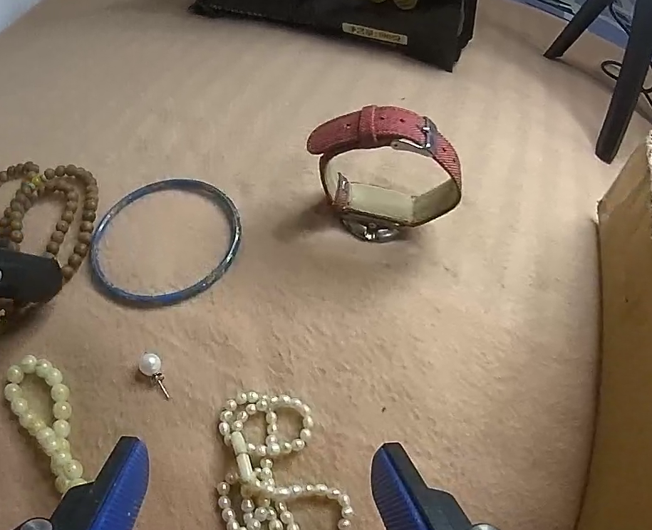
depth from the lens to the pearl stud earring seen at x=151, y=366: 0.151 meters
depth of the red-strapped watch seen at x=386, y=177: 0.213 meters
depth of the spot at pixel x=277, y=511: 0.128 meters
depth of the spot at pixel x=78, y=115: 0.247 meters
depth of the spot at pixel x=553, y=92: 0.284 meters
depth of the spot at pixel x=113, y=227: 0.192 meters
